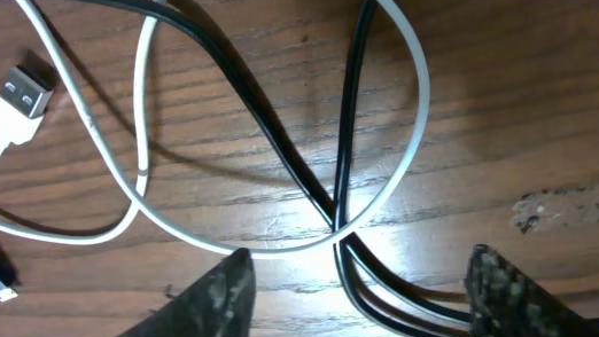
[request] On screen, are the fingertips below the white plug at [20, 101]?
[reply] Yes.
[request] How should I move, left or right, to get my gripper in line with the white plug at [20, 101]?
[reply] For alignment with the white plug at [20, 101], the direction of travel is left.
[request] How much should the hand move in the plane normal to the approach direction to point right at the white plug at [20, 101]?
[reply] To line the gripper up with the white plug at [20, 101] in its own frame, it should move 110 millimeters left and 36 millimeters up.
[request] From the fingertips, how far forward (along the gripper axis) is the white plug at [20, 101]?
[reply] Moving straight along its axis, the tool tip reaches the level of the white plug at [20, 101] after 45 millimeters.
